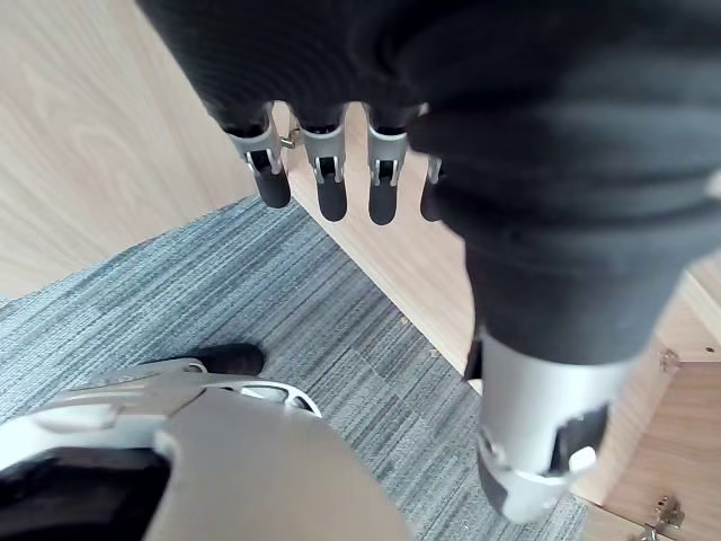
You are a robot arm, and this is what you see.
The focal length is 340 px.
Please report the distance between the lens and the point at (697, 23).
From the viewpoint of this photo, the point at (697, 23) is 3.0 centimeters away.

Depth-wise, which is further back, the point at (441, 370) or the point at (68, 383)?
Of the point at (441, 370) and the point at (68, 383), the one with the larger depth is the point at (441, 370).

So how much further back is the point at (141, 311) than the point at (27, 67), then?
In this image, the point at (141, 311) is behind the point at (27, 67) by roughly 32.8 centimeters.

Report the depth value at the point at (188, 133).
From the look of it, the point at (188, 133) is 36.2 centimeters from the camera.

